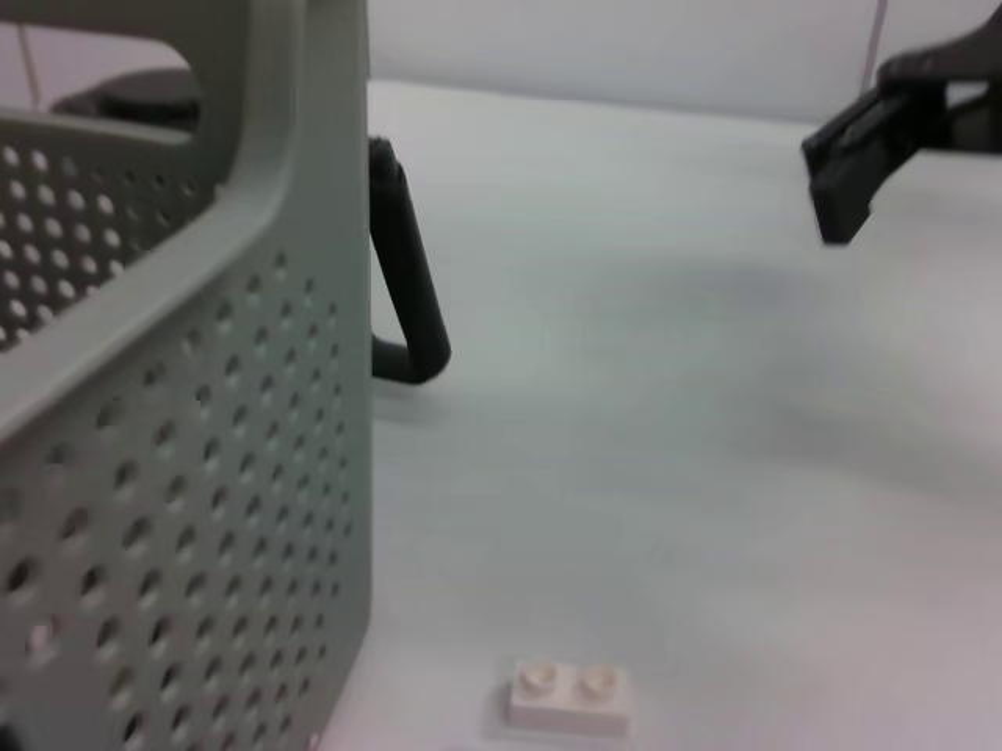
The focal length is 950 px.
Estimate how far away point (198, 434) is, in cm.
15.2
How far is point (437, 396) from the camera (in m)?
0.386
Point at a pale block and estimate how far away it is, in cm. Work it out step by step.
Pixel: (572, 695)
Endpoints: (507, 693), (630, 704)
Apparent span = sqrt((630 - 507)**2 + (704 - 693)**2) = 123 px
Actual span ~ 3.2 cm
Distance from the camera = focal length * actual span / apparent span = 950 * 3.2 / 123 = 24.7 cm
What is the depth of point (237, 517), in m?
0.170
